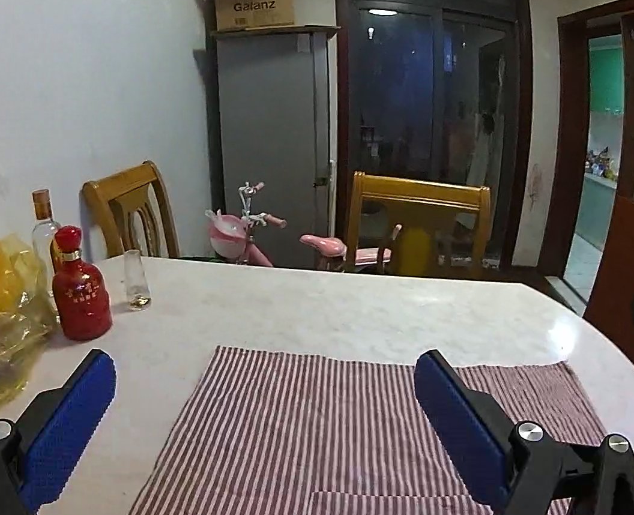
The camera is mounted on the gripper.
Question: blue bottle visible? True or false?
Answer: false

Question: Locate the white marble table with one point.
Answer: column 325, row 310

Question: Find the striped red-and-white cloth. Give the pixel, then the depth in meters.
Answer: column 295, row 460, 0.382 meters

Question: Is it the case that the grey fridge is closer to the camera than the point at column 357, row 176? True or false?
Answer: false

